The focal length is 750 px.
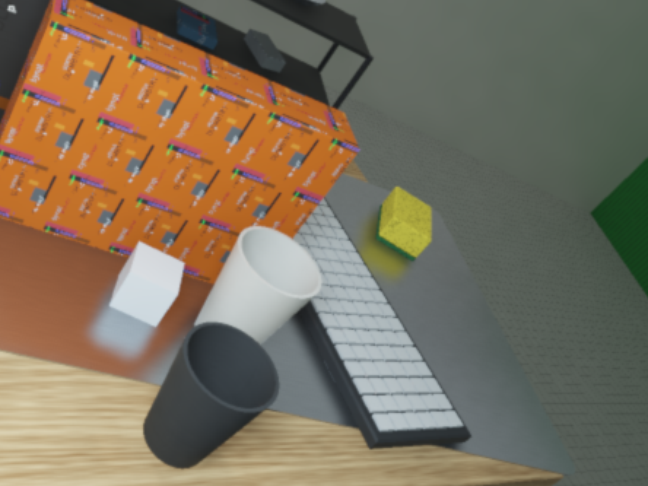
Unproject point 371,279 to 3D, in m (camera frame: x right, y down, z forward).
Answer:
(0.051, 0.040, 0.851)

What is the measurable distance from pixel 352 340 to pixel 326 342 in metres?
0.032

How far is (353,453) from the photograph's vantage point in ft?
2.177

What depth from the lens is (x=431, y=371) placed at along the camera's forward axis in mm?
793

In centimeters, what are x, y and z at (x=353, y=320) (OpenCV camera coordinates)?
(2.9, 7.8, 77.4)

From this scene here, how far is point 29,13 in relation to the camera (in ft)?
1.940

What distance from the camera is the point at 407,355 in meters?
0.784

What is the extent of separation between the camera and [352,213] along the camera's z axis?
38.51 inches

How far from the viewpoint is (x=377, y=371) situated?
734 mm

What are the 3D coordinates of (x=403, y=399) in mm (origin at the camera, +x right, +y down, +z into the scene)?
(72, 146, 727)

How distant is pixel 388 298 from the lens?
878 mm

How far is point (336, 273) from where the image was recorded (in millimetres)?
823

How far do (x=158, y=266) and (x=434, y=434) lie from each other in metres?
0.302

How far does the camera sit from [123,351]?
587mm
